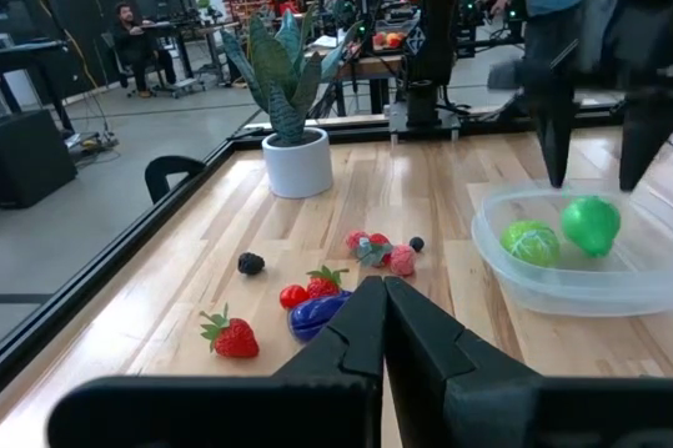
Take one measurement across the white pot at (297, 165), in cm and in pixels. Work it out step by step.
Actual size ≈ 9.0 cm
Opposite edges: (267, 170), (330, 158)
Size in pixels = √((330 − 267)² + (170 − 158)²) = 64 px
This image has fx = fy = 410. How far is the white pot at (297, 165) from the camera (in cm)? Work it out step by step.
Distance = focal length × actual size / size in pixels = 410 × 9.0 / 64 = 57.7 cm
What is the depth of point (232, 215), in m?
0.53
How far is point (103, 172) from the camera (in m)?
3.42
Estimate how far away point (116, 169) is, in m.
3.44
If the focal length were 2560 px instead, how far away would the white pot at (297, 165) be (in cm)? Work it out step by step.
Distance = focal length × actual size / size in pixels = 2560 × 9.0 / 64 = 360.0 cm
